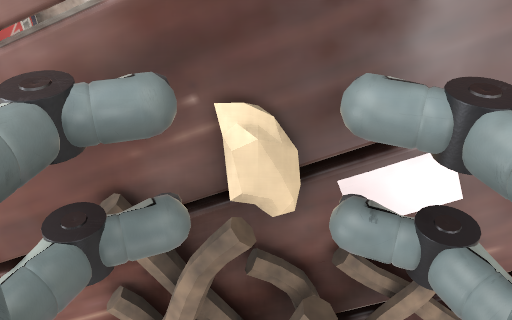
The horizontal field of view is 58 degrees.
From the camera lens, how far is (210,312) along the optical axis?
0.189 meters

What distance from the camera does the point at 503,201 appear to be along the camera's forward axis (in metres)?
0.169

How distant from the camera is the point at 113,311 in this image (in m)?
0.191

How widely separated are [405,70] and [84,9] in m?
0.098

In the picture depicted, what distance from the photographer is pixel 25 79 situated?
10.2 centimetres

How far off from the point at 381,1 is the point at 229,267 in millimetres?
117

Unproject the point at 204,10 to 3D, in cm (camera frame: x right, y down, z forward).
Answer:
(-1.5, -4.3, 13.4)

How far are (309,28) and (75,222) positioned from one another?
0.084m

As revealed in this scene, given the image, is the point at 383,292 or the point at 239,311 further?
the point at 239,311

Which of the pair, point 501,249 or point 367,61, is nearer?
point 367,61

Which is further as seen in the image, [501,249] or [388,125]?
[501,249]

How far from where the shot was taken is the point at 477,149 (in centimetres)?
9.1

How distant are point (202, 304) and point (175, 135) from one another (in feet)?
0.211

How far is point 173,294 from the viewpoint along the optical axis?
0.171 metres

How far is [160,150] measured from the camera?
0.160 m

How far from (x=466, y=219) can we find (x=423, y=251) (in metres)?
0.015

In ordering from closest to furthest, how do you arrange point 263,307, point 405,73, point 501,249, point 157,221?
point 157,221, point 405,73, point 501,249, point 263,307

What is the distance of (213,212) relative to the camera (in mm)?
175

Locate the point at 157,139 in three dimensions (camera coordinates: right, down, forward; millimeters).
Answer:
(-34, -7, 158)

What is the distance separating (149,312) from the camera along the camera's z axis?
0.197 meters

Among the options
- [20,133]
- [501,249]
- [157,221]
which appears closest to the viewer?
[20,133]

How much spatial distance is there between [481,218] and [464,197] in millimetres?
13

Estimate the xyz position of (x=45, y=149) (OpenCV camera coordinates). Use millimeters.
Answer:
(-43, -2, 95)
